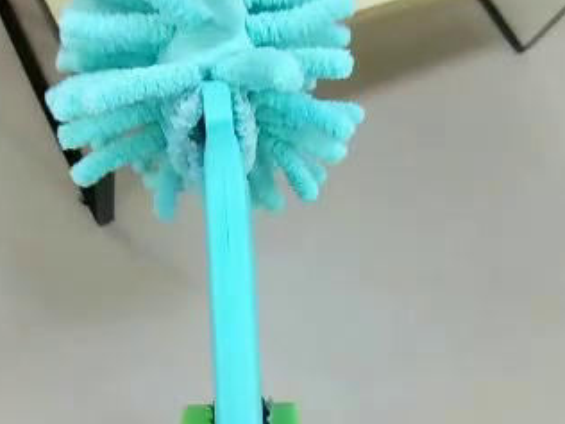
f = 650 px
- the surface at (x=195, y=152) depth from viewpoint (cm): 15.5
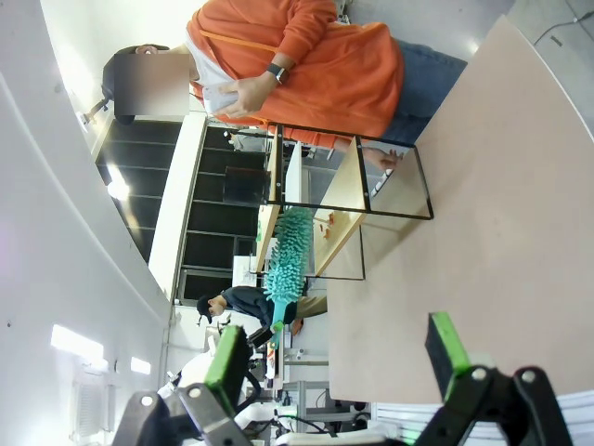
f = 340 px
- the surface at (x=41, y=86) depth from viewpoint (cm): 143.8
